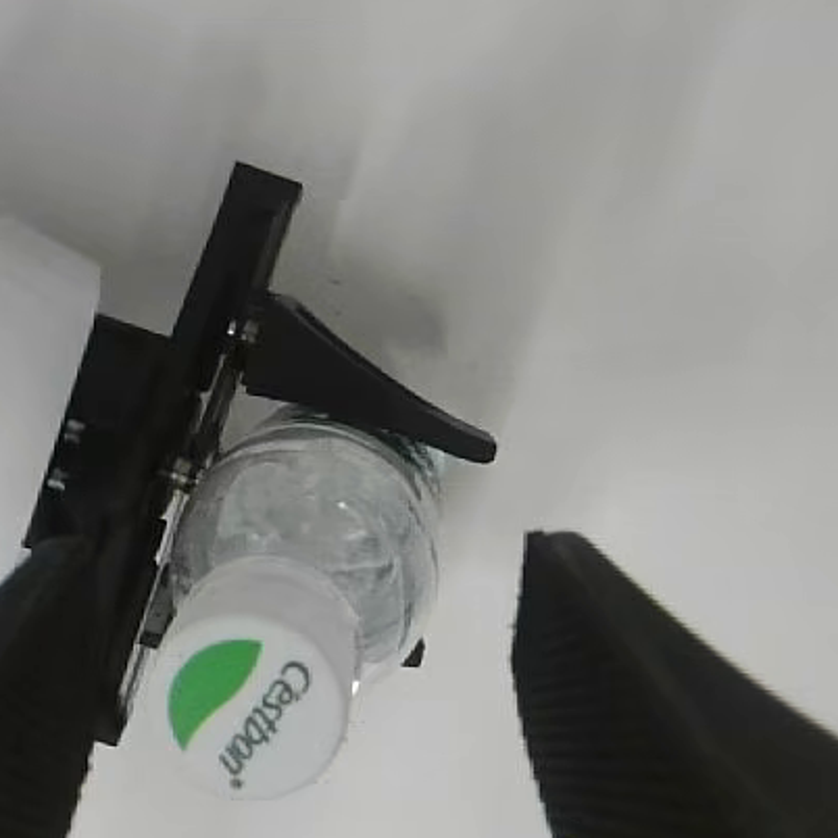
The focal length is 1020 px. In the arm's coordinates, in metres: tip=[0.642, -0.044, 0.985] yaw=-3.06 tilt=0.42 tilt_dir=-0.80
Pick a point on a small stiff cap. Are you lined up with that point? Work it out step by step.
Small stiff cap: pixel (247, 713)
Spot straight below the gripper: (451, 438)
Gap right in the image ≈ -0.014 m
Gap up in the image ≈ -0.022 m
Image right, in the arm's axes = (cos(yaw), sin(yaw)) = (cos(-3.06), sin(-3.06)) = (-0.997, -0.082)
Image up, in the arm's axes = (-sin(yaw), cos(yaw)) = (0.082, -0.997)
Move = gap right · image right + gap up · image up = -0.014 · (-0.997, -0.082) + (-0.022) · (0.082, -0.997) = (0.012, 0.023) m
New position = tip + move = (0.642, -0.044) + (0.012, 0.023) = (0.654, -0.021) m
Length of the move = √(0.012² + 0.023²) = 0.026 m
Lined up (within 0.02 m)? 0.026 ≥ 0.02, so no
